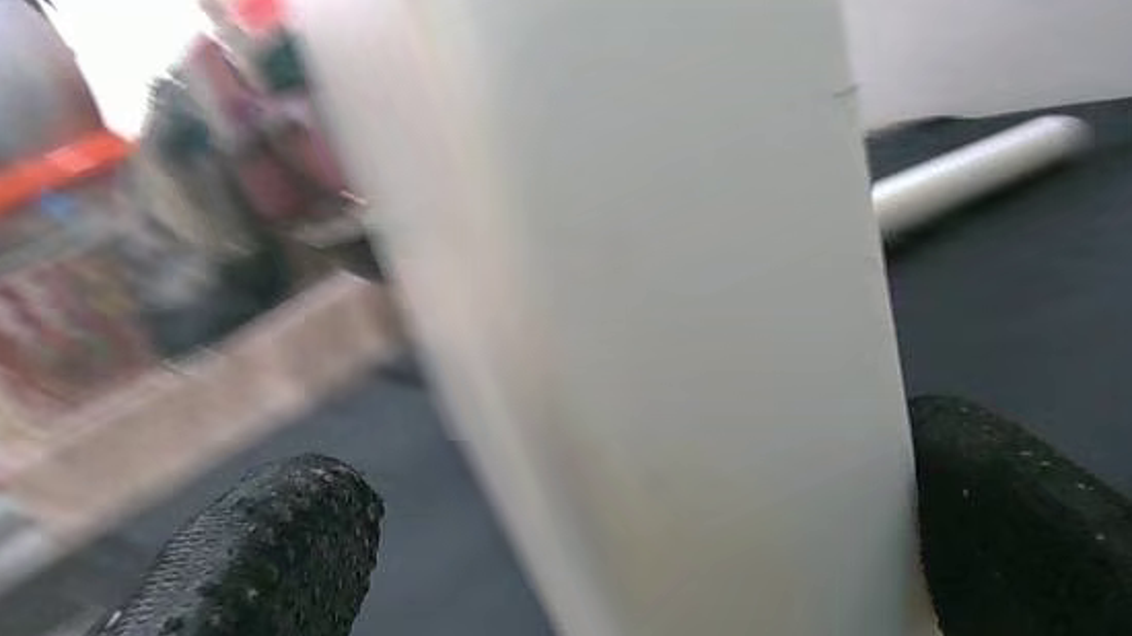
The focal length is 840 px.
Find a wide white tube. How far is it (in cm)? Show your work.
Position in the image: (982, 169)
Opposite edges: (971, 145), (991, 192)
Size in pixels = √((991 - 971)² + (192 - 145)²) = 51 px
Real size ≈ 2.9 cm
Distance from the camera = focal length · real size / size in pixels = 840 · 2.9 / 51 = 47.8 cm
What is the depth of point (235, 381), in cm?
107.7
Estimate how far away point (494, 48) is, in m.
0.064
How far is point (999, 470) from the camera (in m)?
0.078
